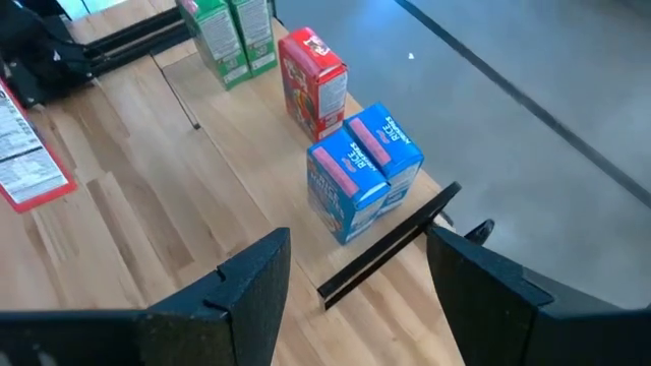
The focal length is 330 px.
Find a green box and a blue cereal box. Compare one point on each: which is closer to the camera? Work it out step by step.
Green box: pixel (249, 29), depth ≈ 41.1 cm
Blue cereal box: pixel (347, 182), depth ≈ 27.4 cm
Compare the depths: 27.4 < 41.1
Closer: blue cereal box
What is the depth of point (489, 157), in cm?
159.5
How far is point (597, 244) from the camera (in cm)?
141.6
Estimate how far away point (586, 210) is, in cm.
148.3
